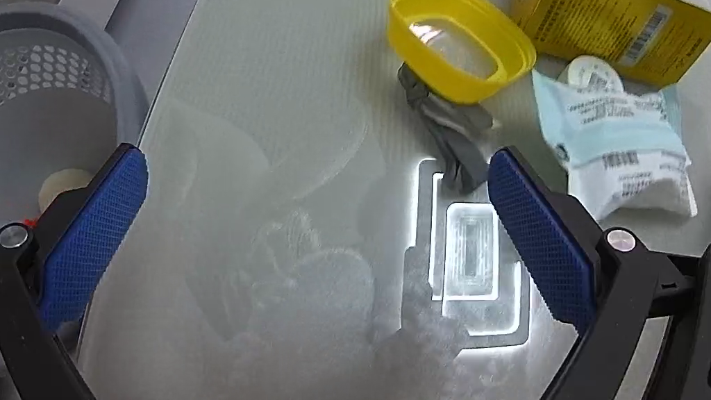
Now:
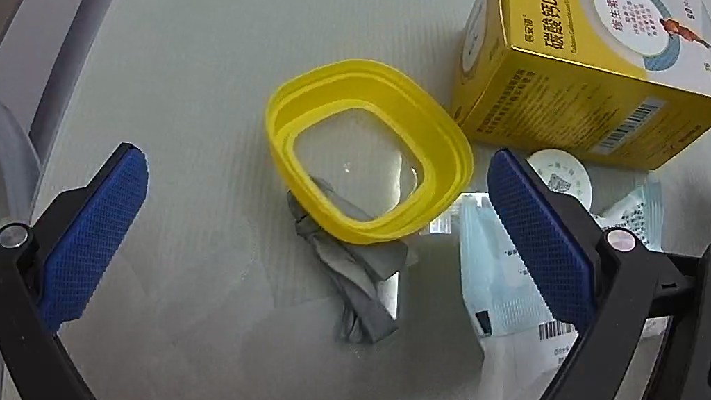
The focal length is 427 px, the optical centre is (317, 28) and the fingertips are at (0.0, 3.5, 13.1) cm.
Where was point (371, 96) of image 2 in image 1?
[451, 11]
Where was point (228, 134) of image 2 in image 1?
[332, 44]
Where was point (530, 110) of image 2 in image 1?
[572, 18]
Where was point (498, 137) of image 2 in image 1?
[548, 46]
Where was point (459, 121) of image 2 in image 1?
[522, 27]
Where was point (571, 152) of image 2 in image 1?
[605, 59]
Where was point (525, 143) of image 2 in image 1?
[569, 50]
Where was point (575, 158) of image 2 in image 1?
[609, 64]
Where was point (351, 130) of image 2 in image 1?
[440, 33]
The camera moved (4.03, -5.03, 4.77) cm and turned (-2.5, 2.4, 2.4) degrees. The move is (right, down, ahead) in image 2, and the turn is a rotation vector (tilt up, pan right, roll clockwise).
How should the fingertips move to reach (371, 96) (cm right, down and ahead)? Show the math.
In image 1: (451, 11)
Lens distortion: small
With the camera's turn undone = (451, 11) rotated by (2.5, -2.4, -2.4) degrees = (431, -13)
Shift in y = -13 − 96 = -109 px
Pixels from centre = -13 − 28 = -41 px
Depth = (focal length × move down − pixels from centre × move ahead) ÷ shift = (427 × (-5.03) − (-41) × 4.77) ÷ (-109) = (-2147.81 − (-195.57)) ÷ (-109) = -1952.24 ÷ (-109) = 17.9 cm
Right of the camera = (x − centre x) × depth ÷ focal length = (371 − 317) × 17.9 ÷ 427 = 2.3 cm
Down from the camera = (y − centre y) × depth ÷ focal length = (96 − 28) × 17.9 ÷ 427 = 2.9 cm
Offset = (right, down, depth) − fingertips = (2.3, 2.9, 17.9) − (0.0, 3.5, 13.1) = (2.3, -0.6, 4.8) cm
Is that point where the fingertips would close? no
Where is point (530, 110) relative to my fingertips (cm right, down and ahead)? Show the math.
In image 1: (572, 18)
Lens distortion: too large to triangulate
Estimated depth ≈ 14.3 cm
Right of the camera ≈ 7.9 cm
Down from the camera ≈ 3.0 cm
Offset = (right, down, depth) − fingertips = (7.9, 3.0, 14.3) − (0.0, 3.5, 13.1) = (7.9, -0.5, 1.2) cm
Is that point where the fingertips would close? no
